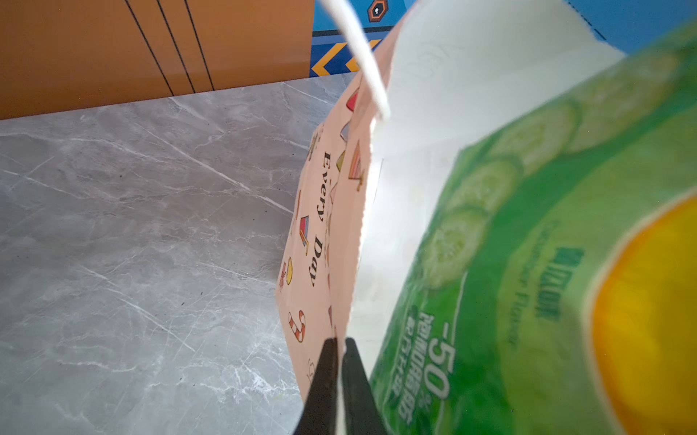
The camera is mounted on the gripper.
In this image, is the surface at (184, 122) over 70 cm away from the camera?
nope
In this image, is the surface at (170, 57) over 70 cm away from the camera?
nope
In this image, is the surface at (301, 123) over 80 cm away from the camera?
nope
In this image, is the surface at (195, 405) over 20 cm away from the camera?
yep
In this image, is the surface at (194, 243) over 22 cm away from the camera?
yep
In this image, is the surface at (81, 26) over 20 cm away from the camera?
yep
